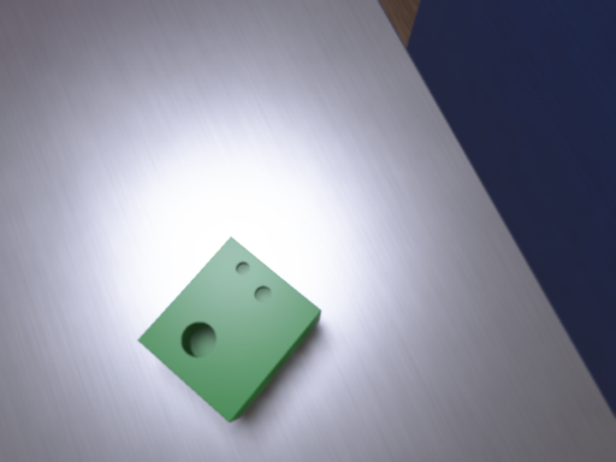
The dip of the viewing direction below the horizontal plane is 75 degrees.
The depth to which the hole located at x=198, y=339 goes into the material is 23 mm.
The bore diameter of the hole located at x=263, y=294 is 8 mm.
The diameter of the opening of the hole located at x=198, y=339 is 17 mm.
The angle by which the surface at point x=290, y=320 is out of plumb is 90 degrees.
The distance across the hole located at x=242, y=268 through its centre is 7 mm.
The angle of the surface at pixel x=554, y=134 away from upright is 0 degrees.
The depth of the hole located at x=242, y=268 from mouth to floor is 5 mm.
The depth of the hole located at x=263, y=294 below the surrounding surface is 6 mm.
